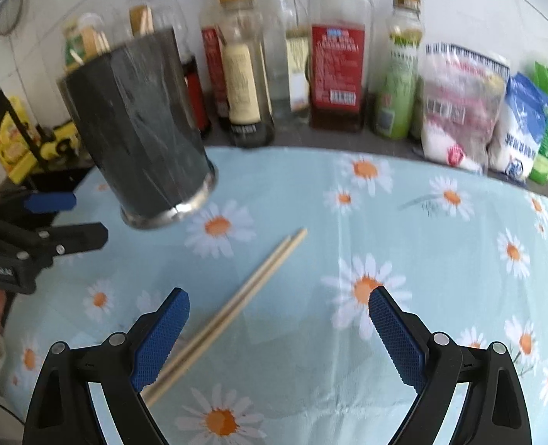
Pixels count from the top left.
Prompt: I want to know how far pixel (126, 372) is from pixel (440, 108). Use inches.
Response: The distance from pixel (126, 372) to pixel (440, 108) is 13.1 inches.

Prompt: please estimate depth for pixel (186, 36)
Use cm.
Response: From the viewpoint of this photo, pixel (186, 36) is 20.9 centimeters away.

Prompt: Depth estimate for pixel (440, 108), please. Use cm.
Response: The estimated depth of pixel (440, 108) from the camera is 20.1 centimeters.

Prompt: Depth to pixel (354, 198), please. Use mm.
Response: Pixel (354, 198) lies at roughly 212 millimeters from the camera.

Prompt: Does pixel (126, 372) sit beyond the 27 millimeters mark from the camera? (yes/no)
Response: Yes.

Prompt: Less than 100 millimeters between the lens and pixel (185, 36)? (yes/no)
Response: No.

